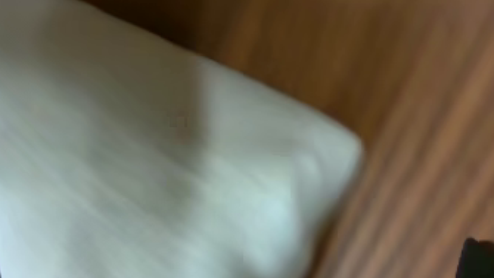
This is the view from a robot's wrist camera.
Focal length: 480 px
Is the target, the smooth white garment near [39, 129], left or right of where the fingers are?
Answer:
left
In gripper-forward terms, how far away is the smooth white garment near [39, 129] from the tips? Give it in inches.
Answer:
2.0 inches
